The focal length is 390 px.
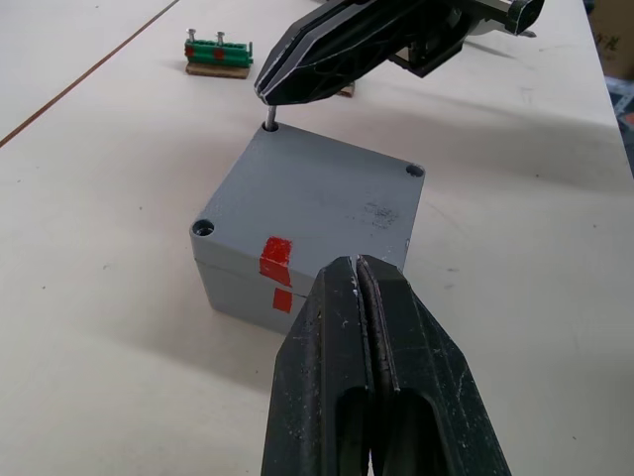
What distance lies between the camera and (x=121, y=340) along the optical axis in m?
0.160

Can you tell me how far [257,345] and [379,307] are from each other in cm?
10.8

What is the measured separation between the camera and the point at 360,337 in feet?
0.218

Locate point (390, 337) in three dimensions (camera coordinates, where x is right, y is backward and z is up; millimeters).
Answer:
(12, -65, -17)

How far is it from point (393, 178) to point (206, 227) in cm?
7.8

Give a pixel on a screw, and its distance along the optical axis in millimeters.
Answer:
(269, 125), 173 millimeters

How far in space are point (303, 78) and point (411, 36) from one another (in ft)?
0.164

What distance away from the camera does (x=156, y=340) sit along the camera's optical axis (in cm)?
16.2

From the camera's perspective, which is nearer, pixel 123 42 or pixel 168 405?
pixel 168 405

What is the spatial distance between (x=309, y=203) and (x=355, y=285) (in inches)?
2.94

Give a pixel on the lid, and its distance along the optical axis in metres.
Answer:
(332, 201), 0.151 metres

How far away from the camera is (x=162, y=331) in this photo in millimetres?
165

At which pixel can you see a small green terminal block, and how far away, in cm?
[216, 55], 27.7 cm

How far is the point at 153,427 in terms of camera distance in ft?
0.467

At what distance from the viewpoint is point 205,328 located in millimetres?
168

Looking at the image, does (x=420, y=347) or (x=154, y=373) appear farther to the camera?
(x=154, y=373)

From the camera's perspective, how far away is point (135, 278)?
17.8 cm

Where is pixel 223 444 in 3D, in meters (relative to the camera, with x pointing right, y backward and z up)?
(-0.035, -0.142, -0.076)

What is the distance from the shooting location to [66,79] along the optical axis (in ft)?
0.847

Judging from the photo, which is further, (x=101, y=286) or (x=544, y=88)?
(x=544, y=88)
